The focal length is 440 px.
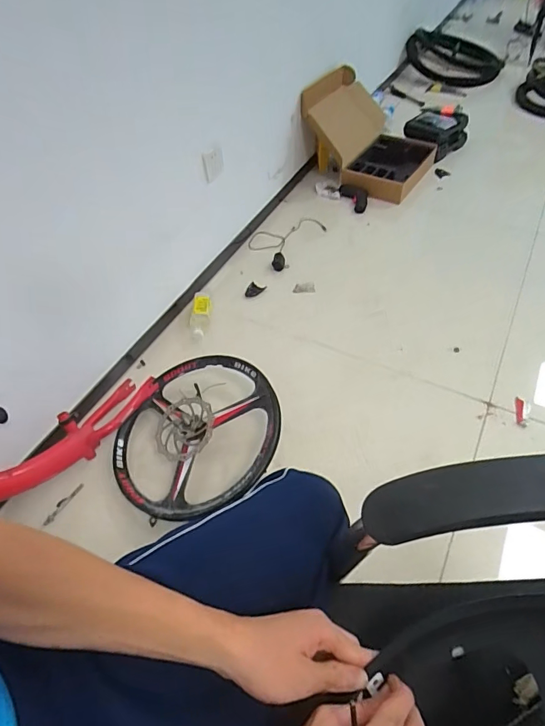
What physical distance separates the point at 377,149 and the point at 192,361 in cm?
121.3

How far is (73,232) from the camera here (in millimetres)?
683

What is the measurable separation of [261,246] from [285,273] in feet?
0.565

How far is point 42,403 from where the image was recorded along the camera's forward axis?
0.967m

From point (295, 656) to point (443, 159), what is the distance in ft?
6.582

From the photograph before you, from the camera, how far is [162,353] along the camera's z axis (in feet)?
4.224

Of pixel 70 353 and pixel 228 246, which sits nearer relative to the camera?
pixel 70 353

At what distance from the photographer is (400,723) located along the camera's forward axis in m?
0.326

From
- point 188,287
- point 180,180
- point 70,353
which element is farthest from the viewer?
point 188,287

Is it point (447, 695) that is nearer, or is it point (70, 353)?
point (447, 695)

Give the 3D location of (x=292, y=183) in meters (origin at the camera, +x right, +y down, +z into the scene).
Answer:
(0.085, -0.748, 1.825)

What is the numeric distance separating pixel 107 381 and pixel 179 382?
20.9 cm

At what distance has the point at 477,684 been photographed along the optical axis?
1.301 ft

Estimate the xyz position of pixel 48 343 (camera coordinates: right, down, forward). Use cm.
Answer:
(-44.1, -3.9, 86.0)

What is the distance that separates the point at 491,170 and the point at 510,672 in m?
1.952

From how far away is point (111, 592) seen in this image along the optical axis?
33.5 cm

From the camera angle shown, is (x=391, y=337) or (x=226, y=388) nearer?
(x=226, y=388)

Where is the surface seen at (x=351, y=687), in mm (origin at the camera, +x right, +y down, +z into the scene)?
(65, 268, 361)

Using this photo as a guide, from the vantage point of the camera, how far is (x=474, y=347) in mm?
1218

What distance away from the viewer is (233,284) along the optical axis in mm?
1448

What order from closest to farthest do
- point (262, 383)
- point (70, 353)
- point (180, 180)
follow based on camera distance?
point (70, 353)
point (262, 383)
point (180, 180)

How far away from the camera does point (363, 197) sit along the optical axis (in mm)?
1672

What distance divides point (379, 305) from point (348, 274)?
0.589 ft
